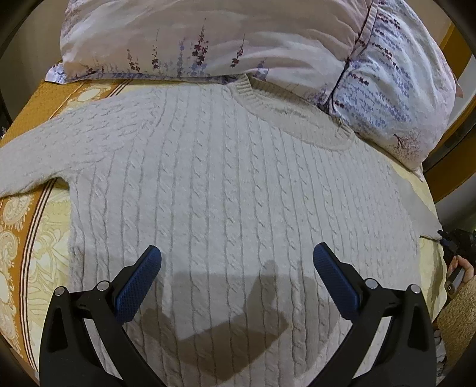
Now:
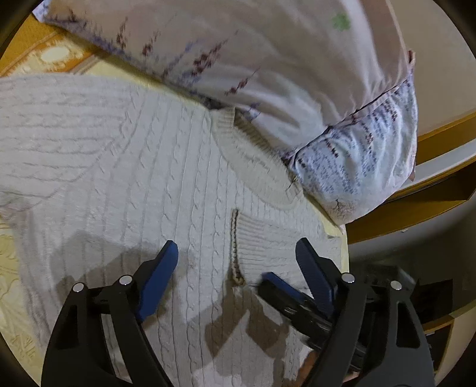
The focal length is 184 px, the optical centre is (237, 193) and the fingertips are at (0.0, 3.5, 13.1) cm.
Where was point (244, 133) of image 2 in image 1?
[266, 92]
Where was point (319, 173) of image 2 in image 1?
[360, 107]
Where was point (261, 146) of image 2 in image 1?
[290, 99]
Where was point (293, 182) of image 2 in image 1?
[340, 126]
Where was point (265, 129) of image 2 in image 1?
[282, 81]
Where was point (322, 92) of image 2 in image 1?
[311, 28]
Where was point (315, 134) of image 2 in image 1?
[335, 71]
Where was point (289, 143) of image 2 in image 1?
[312, 85]
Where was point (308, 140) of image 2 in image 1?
[331, 79]
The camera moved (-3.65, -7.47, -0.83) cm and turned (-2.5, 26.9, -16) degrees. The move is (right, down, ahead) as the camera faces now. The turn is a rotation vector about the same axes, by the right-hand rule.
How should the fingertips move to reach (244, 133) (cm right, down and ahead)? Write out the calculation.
Match in image 1: (266, 92)
Lens distortion: too large to triangulate
Depth ≈ 24.5 cm
Right of the camera ≈ 0.9 cm
Down from the camera ≈ -8.4 cm
Offset = (right, down, depth) - fingertips = (0.9, -8.4, 24.5) - (0.0, 3.5, 13.1) = (0.9, -11.9, 11.4) cm
Would closing now pinch that exact spot? no
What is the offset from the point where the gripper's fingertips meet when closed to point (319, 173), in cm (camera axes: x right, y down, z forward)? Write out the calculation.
Match in image 1: (360, 107)
Lens distortion: too large to triangulate
Depth ≈ 31.7 cm
Right of the camera ≈ 15.2 cm
Down from the camera ≈ -3.8 cm
Offset = (right, down, depth) - fingertips = (15.2, -3.8, 31.7) - (0.0, 3.5, 13.1) = (15.2, -7.3, 18.6) cm
Would closing now pinch that exact spot? no
